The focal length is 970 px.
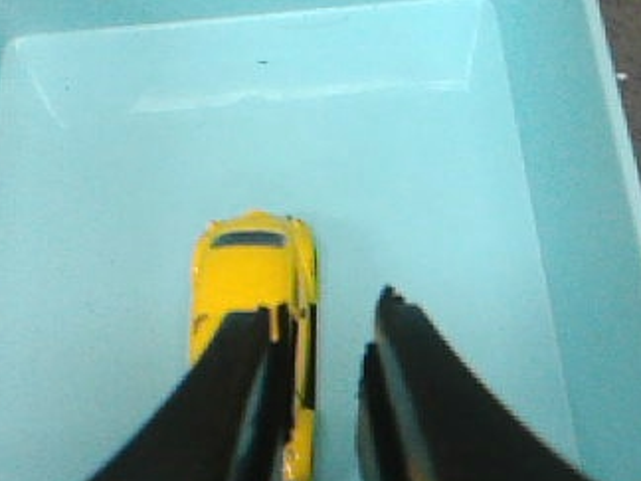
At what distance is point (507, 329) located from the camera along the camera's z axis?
368 millimetres

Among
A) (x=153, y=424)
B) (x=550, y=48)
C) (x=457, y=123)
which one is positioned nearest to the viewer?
(x=153, y=424)

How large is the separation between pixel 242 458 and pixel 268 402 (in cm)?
1.8

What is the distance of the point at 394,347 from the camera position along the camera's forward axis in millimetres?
108

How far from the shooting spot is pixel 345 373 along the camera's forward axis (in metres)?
0.366

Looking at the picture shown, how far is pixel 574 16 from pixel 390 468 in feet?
0.791

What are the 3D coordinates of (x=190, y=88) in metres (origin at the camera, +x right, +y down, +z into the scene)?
(-0.056, -0.066, 0.416)

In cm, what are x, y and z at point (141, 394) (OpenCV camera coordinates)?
(-6.6, 5.6, 36.5)

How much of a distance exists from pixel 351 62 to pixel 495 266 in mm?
110

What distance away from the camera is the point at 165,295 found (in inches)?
14.98

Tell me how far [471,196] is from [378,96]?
6.0 centimetres

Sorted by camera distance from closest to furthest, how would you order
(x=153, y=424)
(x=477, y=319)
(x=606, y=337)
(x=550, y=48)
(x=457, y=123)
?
(x=153, y=424)
(x=606, y=337)
(x=550, y=48)
(x=477, y=319)
(x=457, y=123)

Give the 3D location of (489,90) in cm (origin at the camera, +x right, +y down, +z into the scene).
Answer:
(7.2, -6.4, 40.8)

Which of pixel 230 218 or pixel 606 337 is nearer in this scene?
pixel 606 337

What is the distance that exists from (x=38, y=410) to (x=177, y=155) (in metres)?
0.113

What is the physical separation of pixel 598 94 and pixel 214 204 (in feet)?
0.542

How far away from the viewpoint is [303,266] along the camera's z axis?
1.167 ft

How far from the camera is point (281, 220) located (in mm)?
360

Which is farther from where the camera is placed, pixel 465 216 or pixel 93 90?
pixel 93 90

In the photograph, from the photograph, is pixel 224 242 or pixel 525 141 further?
pixel 525 141

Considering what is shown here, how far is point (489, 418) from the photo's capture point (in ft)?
0.298

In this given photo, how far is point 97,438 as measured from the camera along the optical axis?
14.17 inches

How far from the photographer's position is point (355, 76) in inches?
16.30
